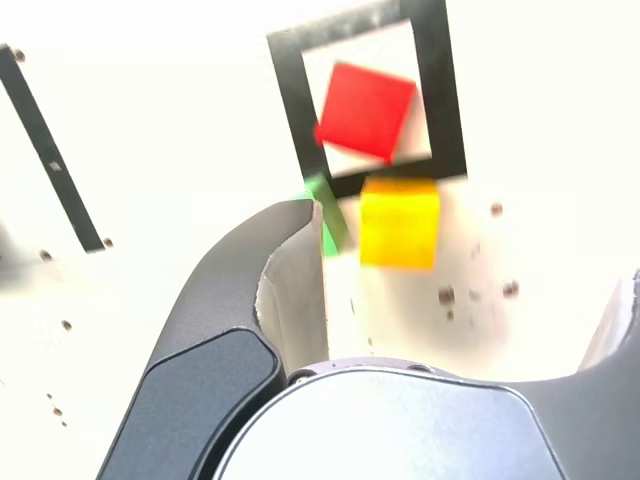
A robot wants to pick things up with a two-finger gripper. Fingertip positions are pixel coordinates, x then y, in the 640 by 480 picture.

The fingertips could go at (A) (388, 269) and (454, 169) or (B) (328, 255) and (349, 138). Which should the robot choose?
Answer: A

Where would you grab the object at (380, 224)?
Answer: [[346, 213], [451, 218]]

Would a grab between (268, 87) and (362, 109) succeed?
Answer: No

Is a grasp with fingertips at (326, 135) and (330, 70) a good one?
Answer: No

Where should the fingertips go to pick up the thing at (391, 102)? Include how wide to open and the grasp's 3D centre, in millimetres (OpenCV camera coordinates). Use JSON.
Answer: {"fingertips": [[314, 94], [423, 125]], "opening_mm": 63, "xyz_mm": [28, -72, 216]}

